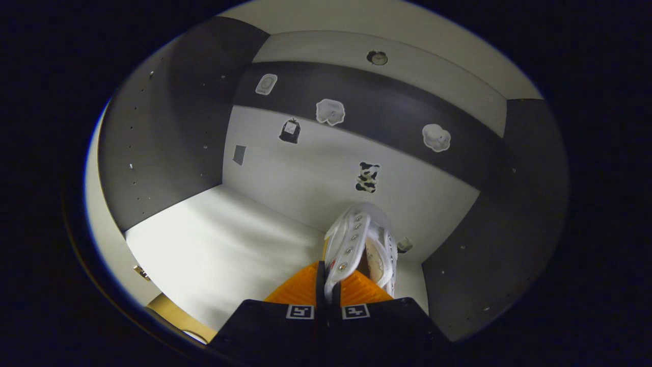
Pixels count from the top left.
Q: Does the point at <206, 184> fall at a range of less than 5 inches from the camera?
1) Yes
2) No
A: 2
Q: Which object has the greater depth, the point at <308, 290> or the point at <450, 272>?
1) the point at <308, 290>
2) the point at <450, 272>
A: 2
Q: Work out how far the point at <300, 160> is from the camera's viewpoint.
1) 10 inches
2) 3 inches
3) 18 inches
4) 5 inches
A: 1
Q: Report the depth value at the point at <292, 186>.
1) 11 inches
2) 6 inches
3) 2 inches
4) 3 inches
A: 1
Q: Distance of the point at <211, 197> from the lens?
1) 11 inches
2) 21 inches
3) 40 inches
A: 1
